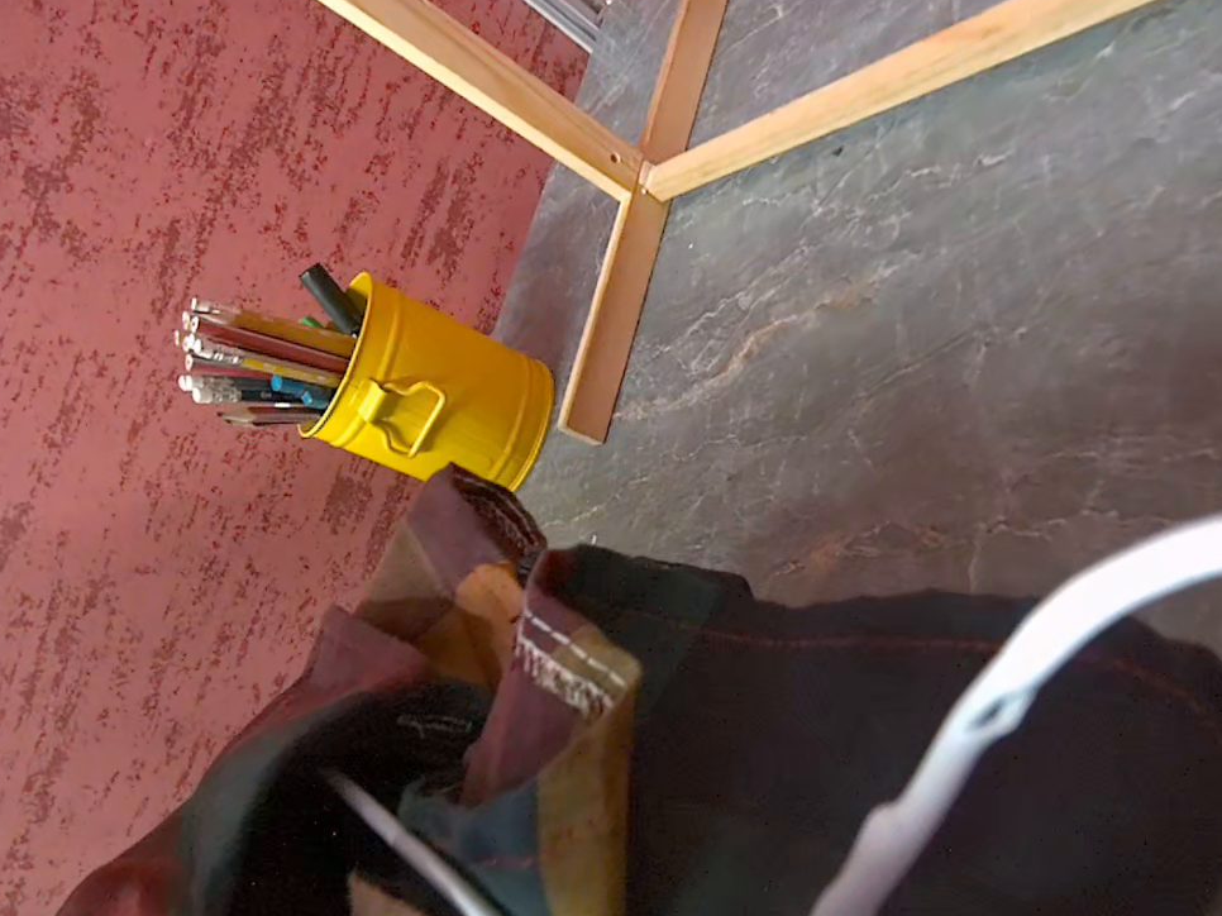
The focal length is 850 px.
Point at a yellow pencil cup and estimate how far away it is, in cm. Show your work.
Pixel: (443, 396)
Edges: (351, 360), (544, 434)
Apparent span = √((544 − 351)² + (434 − 360)²) = 207 px
True span ≈ 11.2 cm
Distance = focal length × true span ÷ apparent span = 850 × 11.2 ÷ 207 = 46.0 cm
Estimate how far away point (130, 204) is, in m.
0.558
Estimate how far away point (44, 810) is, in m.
0.585
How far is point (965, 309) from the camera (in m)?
0.286
